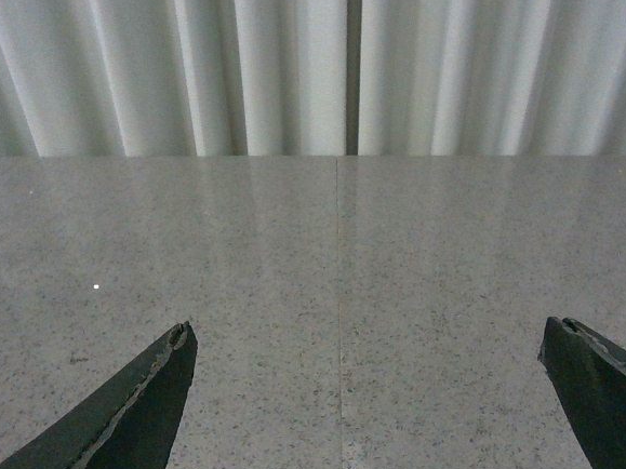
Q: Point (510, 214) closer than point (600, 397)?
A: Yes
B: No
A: B
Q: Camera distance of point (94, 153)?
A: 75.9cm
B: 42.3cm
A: A
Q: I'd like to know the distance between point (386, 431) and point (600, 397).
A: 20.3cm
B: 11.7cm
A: A
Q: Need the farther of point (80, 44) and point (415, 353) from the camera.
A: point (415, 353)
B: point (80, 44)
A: B
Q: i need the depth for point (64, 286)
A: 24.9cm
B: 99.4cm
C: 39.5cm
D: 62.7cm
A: C
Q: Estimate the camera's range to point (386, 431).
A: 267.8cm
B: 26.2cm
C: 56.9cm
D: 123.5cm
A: B
